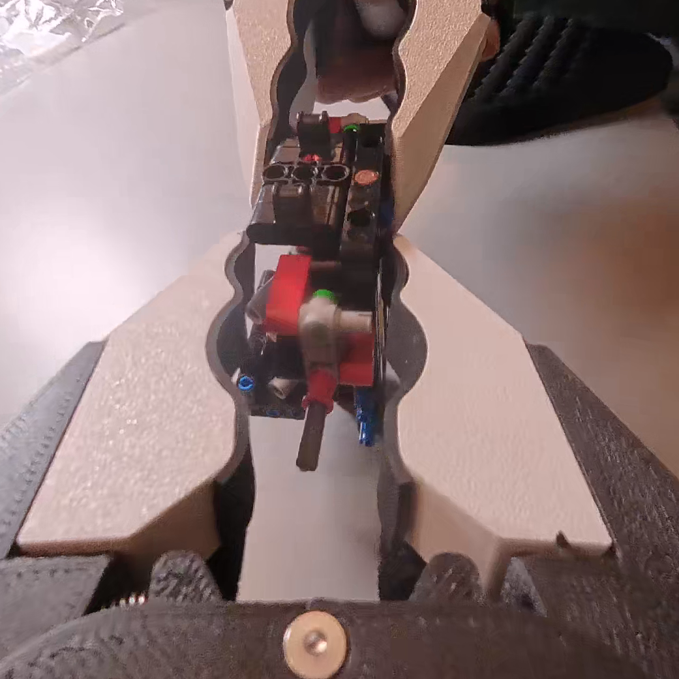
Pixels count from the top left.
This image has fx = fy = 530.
Estimate depth: the point at 426,116. Roughly is fine. Don't use digits.
fourteen centimetres

Tell me whether the point at 318,45 is closer to the camera than the point at 402,303. Reply YES or NO.
NO

Using depth, how far is the point at 130,357 from the point at 318,45? Roughly is fine. Don't use digits.
sixteen centimetres

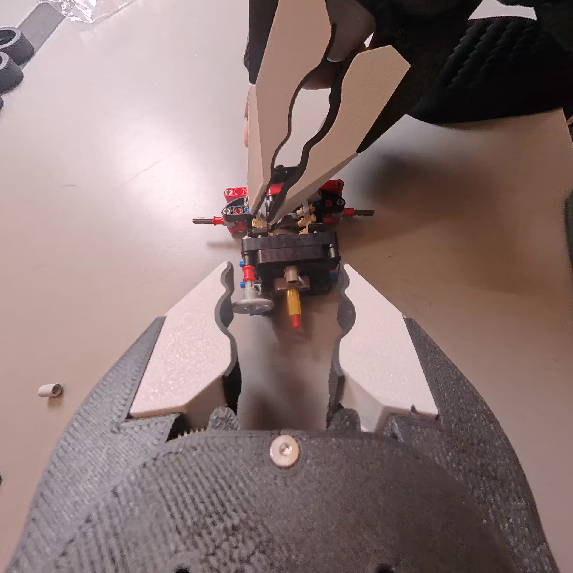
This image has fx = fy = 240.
Estimate depth: the point at 499,202. Roughly is fine. Don't use digits.
twenty centimetres

Tell me whether the point at 503,272 is closer to the camera than the point at 247,64. Reply YES or NO.
NO

Using depth, how far is the point at 542,25 from the point at 31,497? Roughly is fine. Don't use digits.
fifty-six centimetres

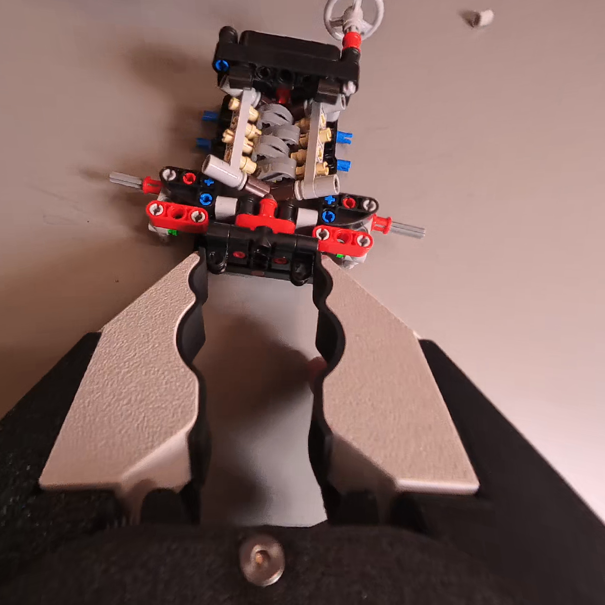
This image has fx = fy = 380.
Estimate depth: the point at 260,255. Roughly is fine. Don't use digits.
fourteen centimetres

Tell me whether the point at 566,220 is closer to the camera than the point at 543,604. Reply YES or NO.
NO

Using depth, how far is the point at 260,484 from the point at 260,255? Roughly is fine. Don't use digits.
nine centimetres

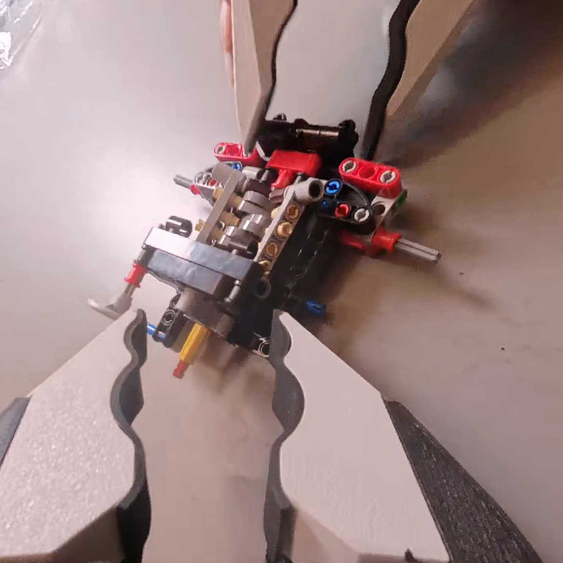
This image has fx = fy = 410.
Estimate depth: the point at 559,198. Roughly is fine. Don't use digits.
seventeen centimetres

Tell me whether the point at 31,67 is closer to the camera than the point at 95,80. Reply YES or NO.
NO

Using depth, how far is the point at 454,376 from the point at 382,370? Roughly is fine. Don't use digits.
two centimetres

